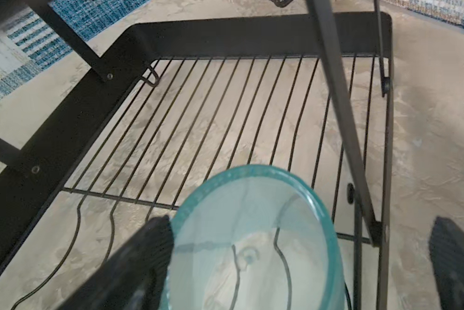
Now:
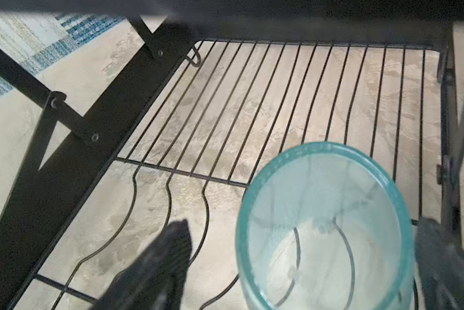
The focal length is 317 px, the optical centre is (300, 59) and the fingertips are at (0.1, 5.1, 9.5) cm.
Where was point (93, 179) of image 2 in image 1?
[36, 212]
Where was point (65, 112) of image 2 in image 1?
out of view
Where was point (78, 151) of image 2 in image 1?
[15, 186]
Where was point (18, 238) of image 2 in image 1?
out of view
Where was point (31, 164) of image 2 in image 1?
out of view
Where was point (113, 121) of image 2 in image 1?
[57, 151]
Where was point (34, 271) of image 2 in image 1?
out of view
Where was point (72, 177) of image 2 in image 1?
[11, 212]
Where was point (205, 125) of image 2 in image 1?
[157, 147]
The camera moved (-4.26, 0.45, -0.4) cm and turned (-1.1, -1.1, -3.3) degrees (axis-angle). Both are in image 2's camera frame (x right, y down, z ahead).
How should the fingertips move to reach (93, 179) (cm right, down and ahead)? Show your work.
Match in image 1: (36, 212)
Lens distortion: small
Corrected for the turn = (36, 212) rotated by (1.1, 1.1, 3.3) degrees = (40, 187)
Parallax in x = 40 - 93 = -53 px
Pixels from centre = 40 - 300 = -260 px
Depth = (focal length · move right - pixels from centre · move ahead) / parallax = (317 · (-4.26) - (-260) · (-0.4)) / (-53) = (-1350.42 - 104) / (-53) = -1454.42 / (-53) = 27.4 cm
Right of the camera ≈ -18.0 cm
Down from the camera ≈ 9.7 cm
Offset = (right, down, depth) - fingertips = (-18.0, 9.7, 27.4) - (0.1, 5.1, 9.5) = (-18.1, 4.6, 17.9) cm
Would closing now pinch that exact spot? no
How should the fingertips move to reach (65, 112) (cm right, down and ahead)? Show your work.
Match in image 1: out of view, so can't triangulate
Depth by eye ≈ 24.4 cm
Right of the camera ≈ -18.2 cm
Down from the camera ≈ 3.8 cm
Offset = (right, down, depth) - fingertips = (-18.2, 3.8, 24.4) - (0.1, 5.1, 9.5) = (-18.3, -1.3, 14.9) cm
Would closing now pinch that exact spot? no
